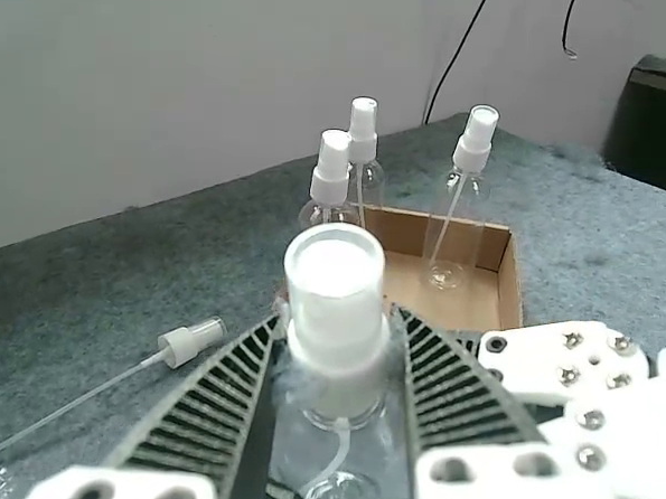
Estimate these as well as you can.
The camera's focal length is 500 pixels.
Of the point at x=518, y=166 and the point at x=275, y=11, which sits deeper in the scene? -> The point at x=518, y=166
Of the point at x=52, y=82 and the point at x=293, y=93, which sits deeper in the scene? -> The point at x=293, y=93
Of the point at x=384, y=125 and the point at x=596, y=31, which sits deeper in the scene? -> The point at x=596, y=31
Tell me if the point at x=249, y=16 is nearer to the camera than 95 centimeters. -> Yes
